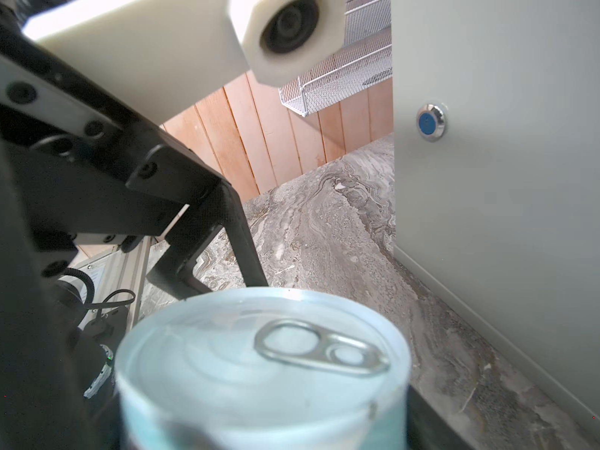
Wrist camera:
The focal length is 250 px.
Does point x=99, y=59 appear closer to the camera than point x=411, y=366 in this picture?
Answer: Yes.
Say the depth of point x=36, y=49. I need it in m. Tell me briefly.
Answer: Seen from the camera, point x=36, y=49 lies at a depth of 0.054 meters.
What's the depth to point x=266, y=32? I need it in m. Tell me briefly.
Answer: The distance between the lens and point x=266, y=32 is 0.074 meters.
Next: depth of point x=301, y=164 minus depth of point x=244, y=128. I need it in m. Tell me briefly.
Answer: The additional distance from the camera to point x=301, y=164, beyond point x=244, y=128, is 0.096 meters.
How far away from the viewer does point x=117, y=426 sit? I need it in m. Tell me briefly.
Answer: The distance between the lens and point x=117, y=426 is 0.066 meters.
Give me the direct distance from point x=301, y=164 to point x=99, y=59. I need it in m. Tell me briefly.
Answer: The distance separating point x=301, y=164 and point x=99, y=59 is roughly 0.570 meters.
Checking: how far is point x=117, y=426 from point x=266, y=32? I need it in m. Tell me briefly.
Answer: Point x=117, y=426 and point x=266, y=32 are 0.117 meters apart.
